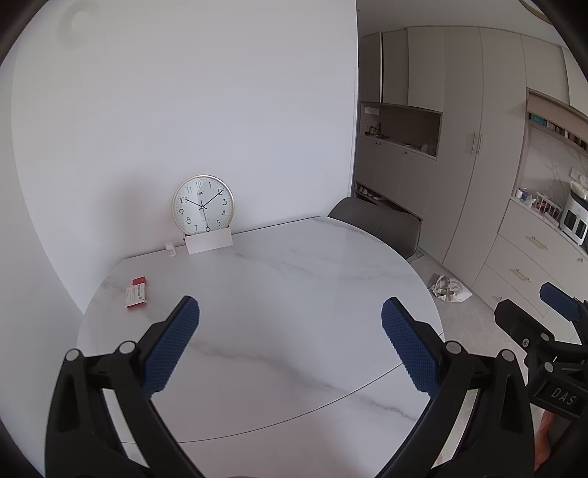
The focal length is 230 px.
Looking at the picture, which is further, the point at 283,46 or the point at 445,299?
the point at 445,299

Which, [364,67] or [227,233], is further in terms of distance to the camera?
[364,67]

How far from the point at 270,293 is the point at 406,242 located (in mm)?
658

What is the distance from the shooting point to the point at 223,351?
1.735 ft

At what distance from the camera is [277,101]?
0.786 m

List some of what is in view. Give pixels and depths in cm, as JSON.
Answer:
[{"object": "chair", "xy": [383, 224], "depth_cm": 101.7}, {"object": "clock", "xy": [202, 204], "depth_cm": 86.3}, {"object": "white marble table", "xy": [294, 293], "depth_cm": 71.0}]

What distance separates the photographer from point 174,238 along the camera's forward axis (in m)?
0.910

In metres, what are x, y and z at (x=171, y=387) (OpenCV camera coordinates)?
(-0.295, 0.370, 0.419)

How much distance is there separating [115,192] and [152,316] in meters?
0.510

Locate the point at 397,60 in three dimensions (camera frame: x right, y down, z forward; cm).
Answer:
(110.9, -184.8, 157.9)

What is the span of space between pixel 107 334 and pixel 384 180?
2755mm

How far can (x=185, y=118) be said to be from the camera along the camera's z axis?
685mm

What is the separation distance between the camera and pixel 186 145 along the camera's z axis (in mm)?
740

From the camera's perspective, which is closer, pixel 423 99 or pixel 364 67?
pixel 423 99

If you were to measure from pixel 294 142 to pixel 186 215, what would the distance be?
548 mm

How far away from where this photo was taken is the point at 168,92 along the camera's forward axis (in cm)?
60.0

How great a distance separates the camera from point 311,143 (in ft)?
3.098

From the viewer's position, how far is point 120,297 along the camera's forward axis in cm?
65.2
